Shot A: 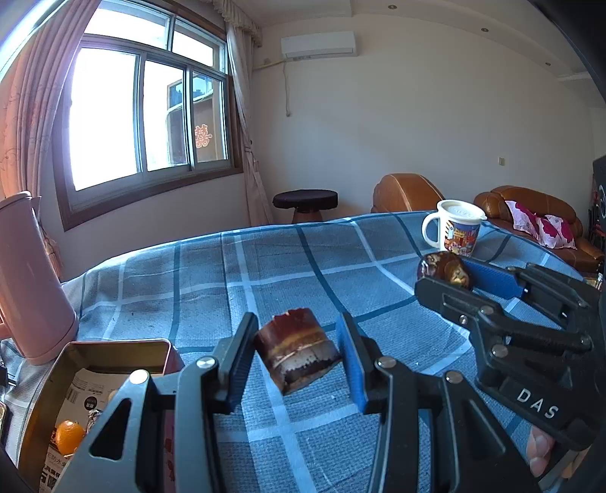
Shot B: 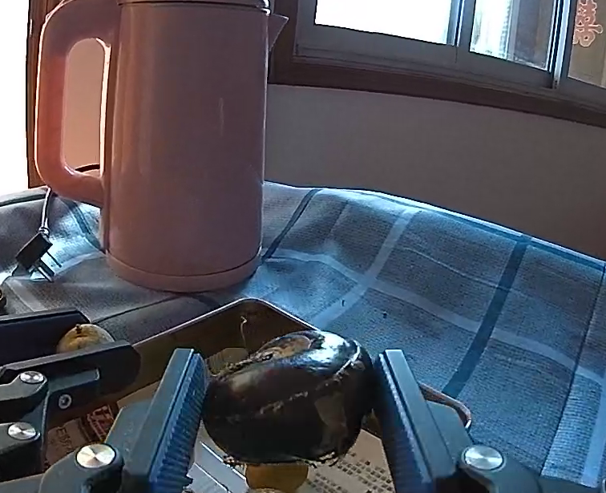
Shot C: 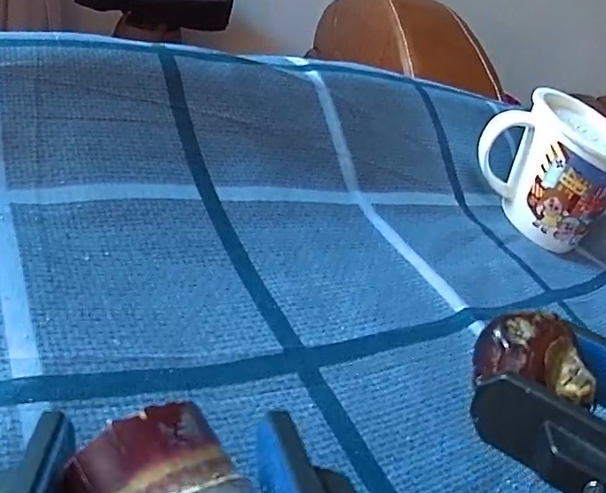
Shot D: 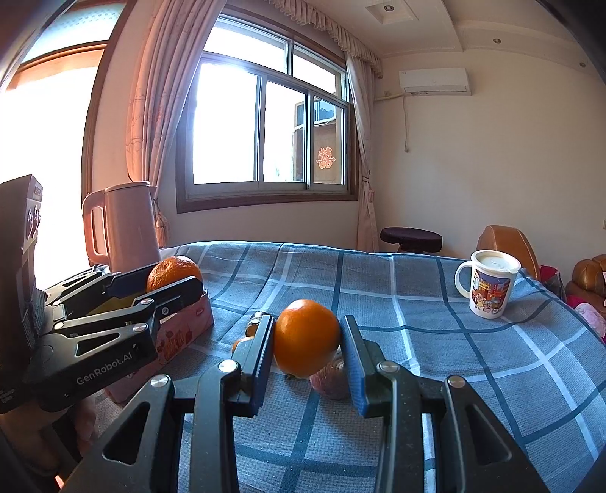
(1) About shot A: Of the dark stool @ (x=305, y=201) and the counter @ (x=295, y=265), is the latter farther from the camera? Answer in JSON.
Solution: {"estimate": false}
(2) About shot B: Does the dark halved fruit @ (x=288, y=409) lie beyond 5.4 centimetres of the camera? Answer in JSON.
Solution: {"estimate": true}
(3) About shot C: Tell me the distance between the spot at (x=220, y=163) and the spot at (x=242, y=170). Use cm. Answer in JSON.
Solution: {"estimate_cm": 1.2}
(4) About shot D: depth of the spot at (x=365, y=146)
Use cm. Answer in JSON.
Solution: {"estimate_cm": 214.5}
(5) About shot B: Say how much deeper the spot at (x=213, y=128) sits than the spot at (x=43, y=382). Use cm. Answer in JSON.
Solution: {"estimate_cm": 22.8}
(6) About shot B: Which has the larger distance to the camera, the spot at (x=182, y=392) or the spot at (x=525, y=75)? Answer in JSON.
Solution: {"estimate": "spot at (x=525, y=75)"}
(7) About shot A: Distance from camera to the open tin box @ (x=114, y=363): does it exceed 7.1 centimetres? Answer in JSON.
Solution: {"estimate": true}
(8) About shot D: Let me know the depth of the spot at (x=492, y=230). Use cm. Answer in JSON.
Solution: {"estimate_cm": 106.1}
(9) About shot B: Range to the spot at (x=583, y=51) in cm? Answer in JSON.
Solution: {"estimate_cm": 167.3}
